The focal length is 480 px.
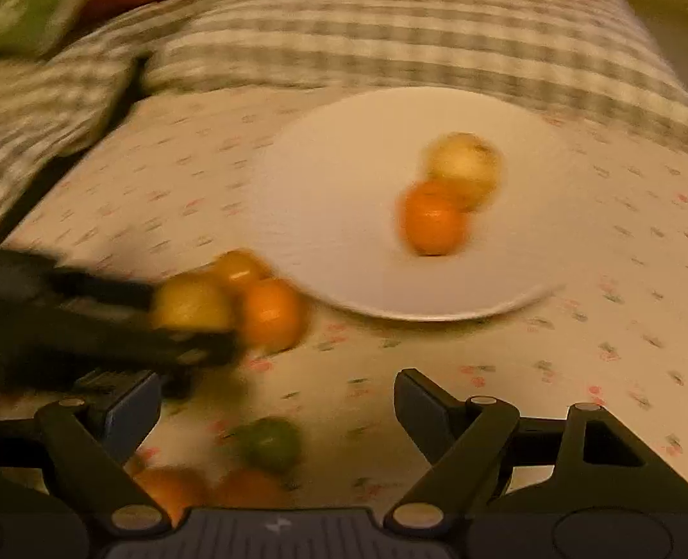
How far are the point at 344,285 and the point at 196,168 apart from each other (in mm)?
208

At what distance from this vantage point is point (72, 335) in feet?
0.449

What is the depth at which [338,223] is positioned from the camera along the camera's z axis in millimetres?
293

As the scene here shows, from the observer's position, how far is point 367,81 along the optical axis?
1.357 ft

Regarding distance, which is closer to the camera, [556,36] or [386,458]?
[386,458]

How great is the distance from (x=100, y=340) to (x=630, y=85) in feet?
1.429

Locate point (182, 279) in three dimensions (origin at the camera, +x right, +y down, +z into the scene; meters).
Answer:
(-0.085, 0.000, 0.242)

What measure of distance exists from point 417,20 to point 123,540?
44.9 centimetres

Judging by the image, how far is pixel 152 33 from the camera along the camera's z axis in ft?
1.603

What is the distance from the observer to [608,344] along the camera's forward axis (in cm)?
24.1

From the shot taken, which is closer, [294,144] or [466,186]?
[466,186]

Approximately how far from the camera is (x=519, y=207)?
280 millimetres

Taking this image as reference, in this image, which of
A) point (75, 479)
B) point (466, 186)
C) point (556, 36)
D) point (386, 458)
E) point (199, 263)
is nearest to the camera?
point (75, 479)

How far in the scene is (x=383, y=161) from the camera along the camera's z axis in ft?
1.079

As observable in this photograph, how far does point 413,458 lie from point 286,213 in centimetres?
15.7

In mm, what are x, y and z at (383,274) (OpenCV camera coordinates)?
(21, -3, 256)

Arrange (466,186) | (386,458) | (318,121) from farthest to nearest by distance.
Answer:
1. (318,121)
2. (466,186)
3. (386,458)

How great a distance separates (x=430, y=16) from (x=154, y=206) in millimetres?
302

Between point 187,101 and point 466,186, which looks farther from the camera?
point 187,101

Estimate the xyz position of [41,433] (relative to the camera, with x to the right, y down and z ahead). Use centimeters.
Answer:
(-5.5, 2.9, 7.2)

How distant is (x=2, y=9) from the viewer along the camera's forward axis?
0.420 m

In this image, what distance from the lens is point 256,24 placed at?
0.422 metres

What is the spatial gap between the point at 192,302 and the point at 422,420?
155mm
